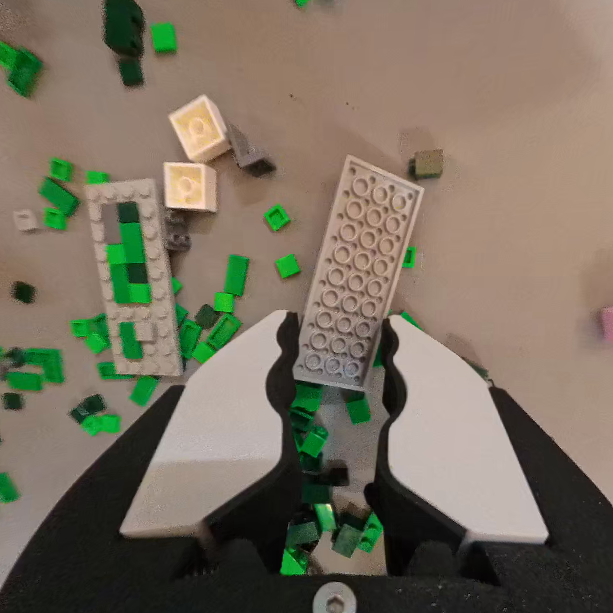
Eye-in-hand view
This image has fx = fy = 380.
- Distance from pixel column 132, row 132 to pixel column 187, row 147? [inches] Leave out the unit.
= 1.3
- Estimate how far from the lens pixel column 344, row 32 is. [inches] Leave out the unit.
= 5.8
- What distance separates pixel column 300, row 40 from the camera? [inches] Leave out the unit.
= 5.9
